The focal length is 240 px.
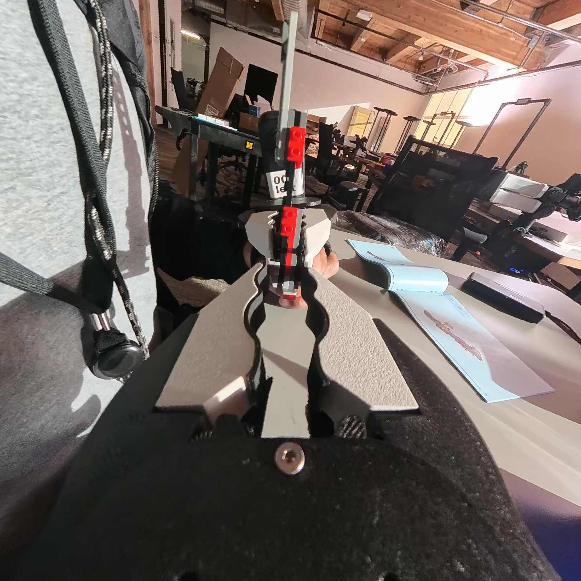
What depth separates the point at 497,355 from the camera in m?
0.333

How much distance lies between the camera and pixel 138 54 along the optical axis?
0.663ft

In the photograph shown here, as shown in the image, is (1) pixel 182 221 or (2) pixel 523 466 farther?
(1) pixel 182 221

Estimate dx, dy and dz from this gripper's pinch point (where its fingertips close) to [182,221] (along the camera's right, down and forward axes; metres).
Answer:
(-0.149, -0.081, 0.186)

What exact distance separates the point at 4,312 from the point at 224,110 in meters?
2.654

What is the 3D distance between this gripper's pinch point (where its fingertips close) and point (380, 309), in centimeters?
24.6

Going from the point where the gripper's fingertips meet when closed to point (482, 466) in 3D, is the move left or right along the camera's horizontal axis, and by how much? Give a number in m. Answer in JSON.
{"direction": "right", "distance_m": 0.044}

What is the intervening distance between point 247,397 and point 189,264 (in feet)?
1.045

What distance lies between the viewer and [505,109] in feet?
12.724

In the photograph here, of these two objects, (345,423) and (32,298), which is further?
(32,298)

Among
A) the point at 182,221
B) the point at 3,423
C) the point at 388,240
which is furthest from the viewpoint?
the point at 388,240

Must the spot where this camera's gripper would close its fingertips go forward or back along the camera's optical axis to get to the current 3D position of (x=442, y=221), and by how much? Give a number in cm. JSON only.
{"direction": "forward", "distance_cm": 110.8}

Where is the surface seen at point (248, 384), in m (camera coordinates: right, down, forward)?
(-0.012, 0.027, 0.070)

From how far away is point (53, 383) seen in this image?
141 millimetres

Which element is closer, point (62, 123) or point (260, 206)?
point (62, 123)

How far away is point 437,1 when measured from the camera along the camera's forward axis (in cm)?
398.1

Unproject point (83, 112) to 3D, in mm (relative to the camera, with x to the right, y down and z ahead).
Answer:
(-109, -94, 128)

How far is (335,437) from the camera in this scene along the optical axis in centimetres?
5.8

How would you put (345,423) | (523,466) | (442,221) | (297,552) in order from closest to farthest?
(297,552)
(345,423)
(523,466)
(442,221)

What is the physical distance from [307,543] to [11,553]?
0.665 ft

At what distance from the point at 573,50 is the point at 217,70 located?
571.4cm

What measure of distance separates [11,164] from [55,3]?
8.0cm

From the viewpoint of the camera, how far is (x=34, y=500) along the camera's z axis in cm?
13.9

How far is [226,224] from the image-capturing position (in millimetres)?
346

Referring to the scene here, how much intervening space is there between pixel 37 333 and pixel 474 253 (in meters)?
3.811

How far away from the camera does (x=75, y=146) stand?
131 mm

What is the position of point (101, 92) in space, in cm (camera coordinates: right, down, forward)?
(-11.1, -11.7, 14.4)
